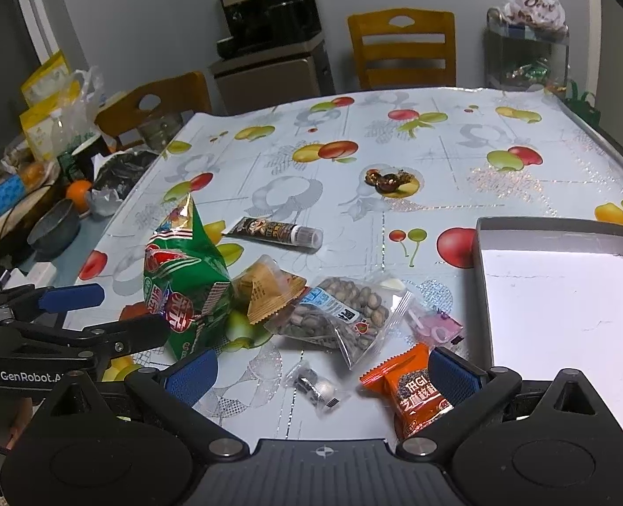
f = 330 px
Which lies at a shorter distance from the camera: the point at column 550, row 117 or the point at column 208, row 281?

The point at column 208, row 281

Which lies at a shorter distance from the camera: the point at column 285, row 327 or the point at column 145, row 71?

The point at column 285, row 327

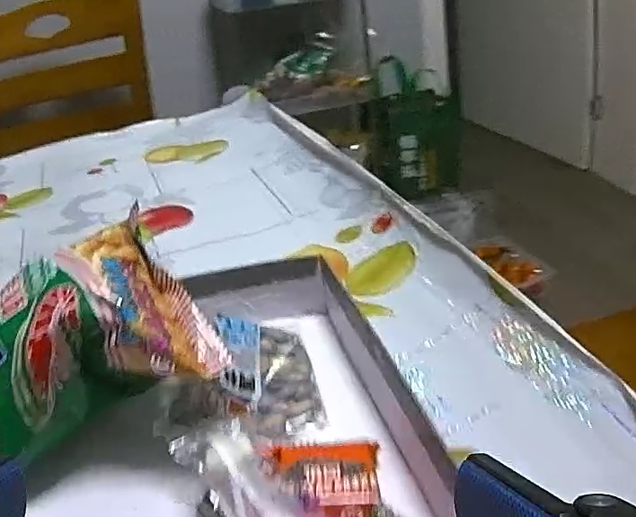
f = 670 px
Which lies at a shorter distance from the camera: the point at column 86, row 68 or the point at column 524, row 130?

The point at column 86, row 68

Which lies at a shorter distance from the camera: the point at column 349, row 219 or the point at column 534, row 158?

The point at column 349, row 219

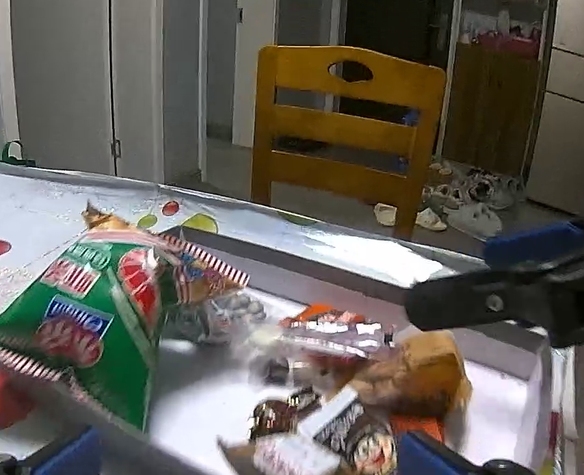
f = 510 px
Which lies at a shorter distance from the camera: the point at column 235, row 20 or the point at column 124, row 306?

The point at column 124, row 306

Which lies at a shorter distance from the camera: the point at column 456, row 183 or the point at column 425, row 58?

The point at column 456, row 183

